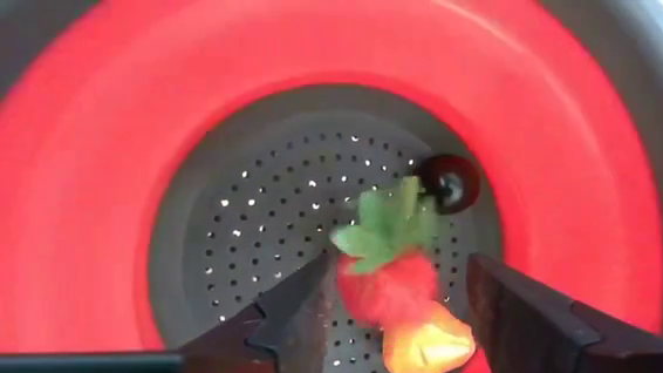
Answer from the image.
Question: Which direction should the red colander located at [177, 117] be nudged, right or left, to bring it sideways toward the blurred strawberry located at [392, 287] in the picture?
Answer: right

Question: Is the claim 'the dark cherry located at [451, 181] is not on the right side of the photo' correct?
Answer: no

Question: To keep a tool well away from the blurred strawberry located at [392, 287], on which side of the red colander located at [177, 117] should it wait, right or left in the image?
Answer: left

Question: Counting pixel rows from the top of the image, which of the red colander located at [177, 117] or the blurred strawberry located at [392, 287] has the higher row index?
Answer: the blurred strawberry

